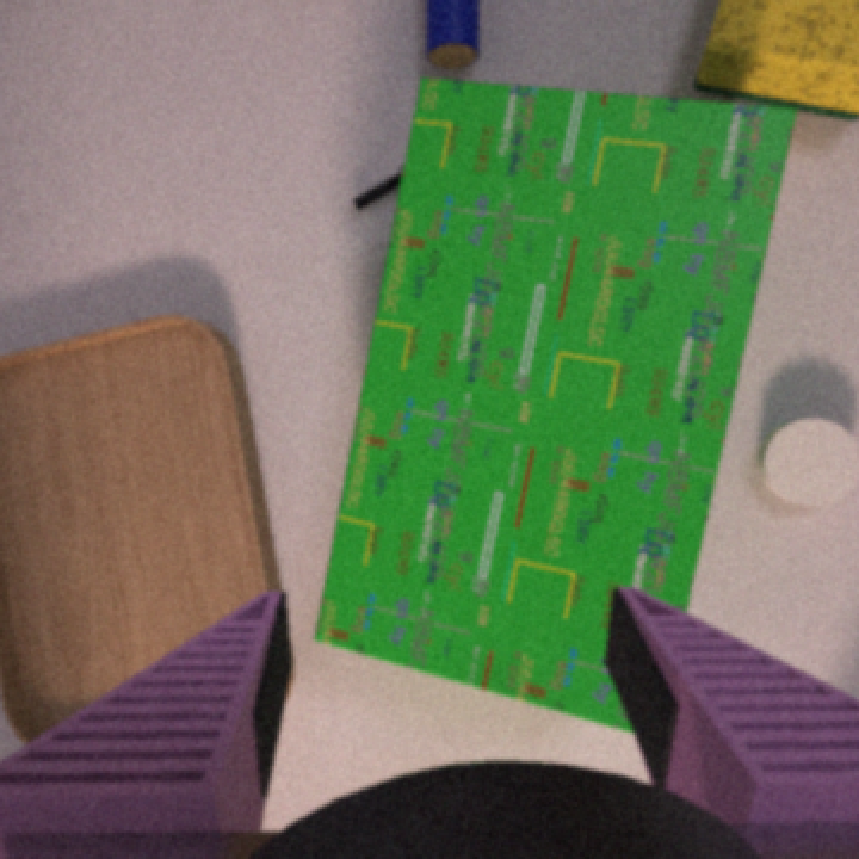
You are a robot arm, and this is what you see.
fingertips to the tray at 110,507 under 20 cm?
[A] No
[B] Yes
A
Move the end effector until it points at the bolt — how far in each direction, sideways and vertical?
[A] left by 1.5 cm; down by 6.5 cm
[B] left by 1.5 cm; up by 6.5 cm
B
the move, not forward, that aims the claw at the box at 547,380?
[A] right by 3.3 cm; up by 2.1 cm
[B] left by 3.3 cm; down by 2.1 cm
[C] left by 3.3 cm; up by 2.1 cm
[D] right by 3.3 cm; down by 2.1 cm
A
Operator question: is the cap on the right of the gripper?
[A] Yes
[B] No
A
